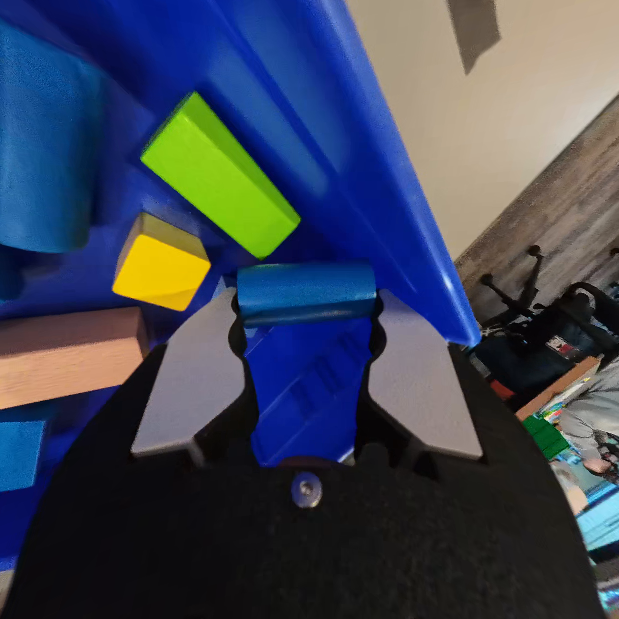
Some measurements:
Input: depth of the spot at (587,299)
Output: 1388 mm.
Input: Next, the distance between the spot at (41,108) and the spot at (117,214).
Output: 49 mm.
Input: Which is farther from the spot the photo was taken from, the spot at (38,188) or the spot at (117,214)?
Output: The spot at (117,214).
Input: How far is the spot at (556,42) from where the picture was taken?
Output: 164 mm.
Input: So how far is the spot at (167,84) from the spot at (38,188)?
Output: 61 mm.
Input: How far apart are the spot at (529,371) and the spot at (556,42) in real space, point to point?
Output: 1620 mm.
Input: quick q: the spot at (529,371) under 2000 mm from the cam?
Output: Yes.
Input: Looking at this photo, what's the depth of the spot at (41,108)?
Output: 73 mm.
